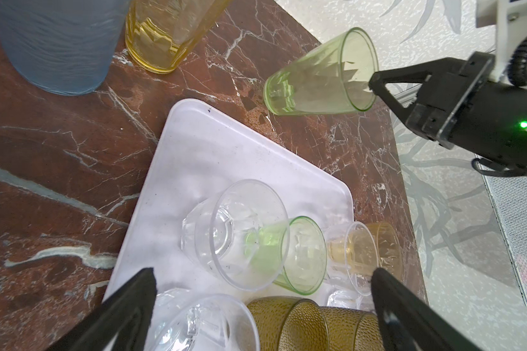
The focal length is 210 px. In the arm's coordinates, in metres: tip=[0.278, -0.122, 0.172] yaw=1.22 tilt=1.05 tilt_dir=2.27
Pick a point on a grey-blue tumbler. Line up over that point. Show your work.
Grey-blue tumbler: at (55, 13)
Where the gripper would land: (157, 264)
Offset right in the picture ≈ -0.105 m
Offset up in the picture ≈ 0.127 m
Picture right, in the arm's axes = (cos(yaw), sin(yaw)) = (cos(1.22), sin(1.22)) = (0.344, 0.939)
Picture up, in the arm's axes = (-sin(yaw), cos(yaw)) = (-0.939, 0.344)
Move = offset right × picture right + offset up × picture up = -0.105 × (0.344, 0.939) + 0.127 × (-0.939, 0.344) = (-0.155, -0.055) m
New position = tip + move = (0.278, -0.122) + (-0.155, -0.055) = (0.123, -0.177) m
Length of the move = √((-0.155)² + (-0.055)²) = 0.164 m
Already lined up (within 0.02 m)? 0.164 ≥ 0.02, so no
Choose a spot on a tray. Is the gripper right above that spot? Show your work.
Tray: at (212, 153)
Where the gripper would land: (157, 264)
Offset right in the picture ≈ 0.045 m
Offset up in the picture ≈ 0.120 m
Picture right, in the arm's axes = (cos(yaw), sin(yaw)) = (cos(1.22), sin(1.22)) = (0.344, 0.939)
Picture up, in the arm's axes = (-sin(yaw), cos(yaw)) = (-0.939, 0.344)
Move = offset right × picture right + offset up × picture up = 0.045 × (0.344, 0.939) + 0.120 × (-0.939, 0.344) = (-0.097, 0.084) m
New position = tip + move = (0.278, -0.122) + (-0.097, 0.084) = (0.181, -0.038) m
Length of the move = √((-0.097)² + 0.084²) = 0.128 m
Lined up (within 0.02 m)? 0.128 ≥ 0.02, so no
